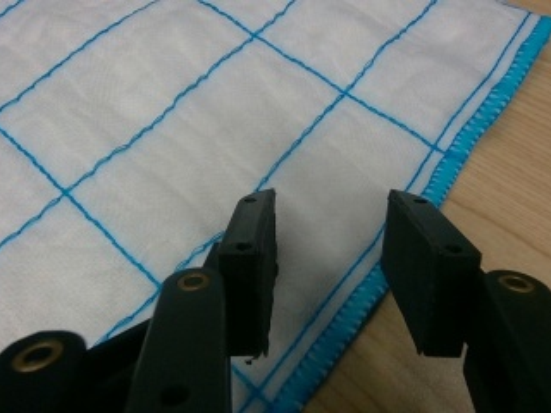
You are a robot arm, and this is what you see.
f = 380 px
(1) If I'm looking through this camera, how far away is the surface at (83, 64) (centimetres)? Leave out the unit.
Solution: 14.8
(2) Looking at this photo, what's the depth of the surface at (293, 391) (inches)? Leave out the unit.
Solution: 3.8
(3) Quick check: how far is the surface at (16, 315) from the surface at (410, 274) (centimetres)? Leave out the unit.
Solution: 10.4
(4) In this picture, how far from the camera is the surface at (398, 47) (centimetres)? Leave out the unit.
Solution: 14.8
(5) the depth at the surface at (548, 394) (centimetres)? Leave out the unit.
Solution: 4.4
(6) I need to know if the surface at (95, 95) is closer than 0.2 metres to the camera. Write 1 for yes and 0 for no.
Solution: 1
